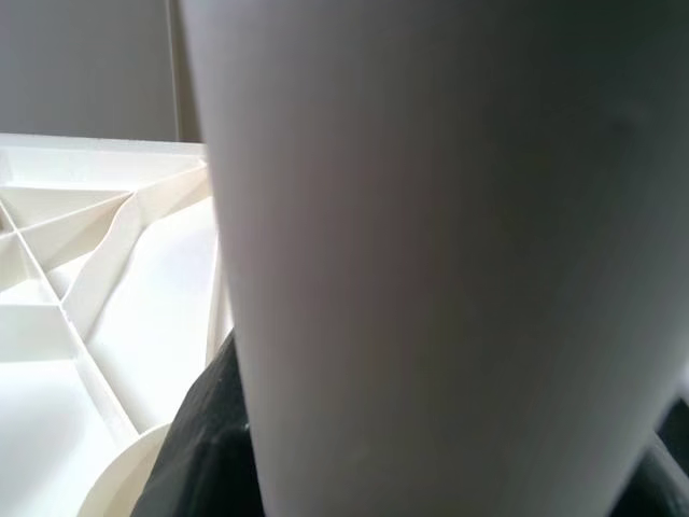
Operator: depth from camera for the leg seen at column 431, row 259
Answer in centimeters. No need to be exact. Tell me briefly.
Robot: Roughly 5 cm from the viewpoint.
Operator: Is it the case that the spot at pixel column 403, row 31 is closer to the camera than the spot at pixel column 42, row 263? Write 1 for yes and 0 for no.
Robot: 1
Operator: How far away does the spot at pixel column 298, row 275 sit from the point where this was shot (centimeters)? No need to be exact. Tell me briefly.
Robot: Roughly 6 cm from the viewpoint.
